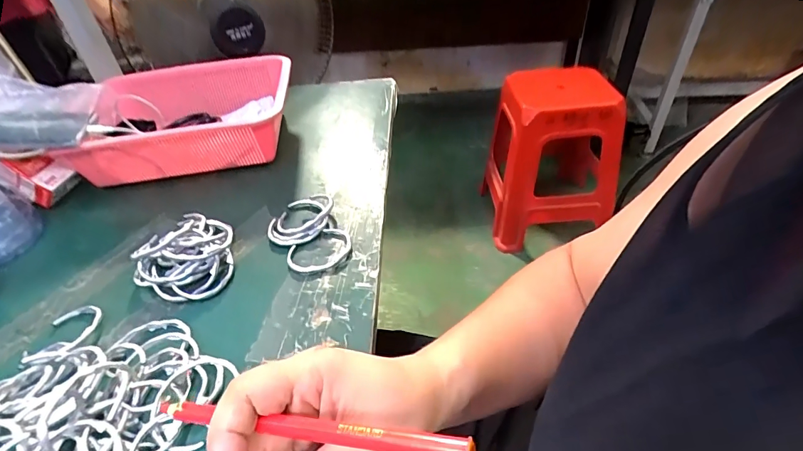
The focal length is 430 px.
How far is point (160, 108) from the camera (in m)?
0.553
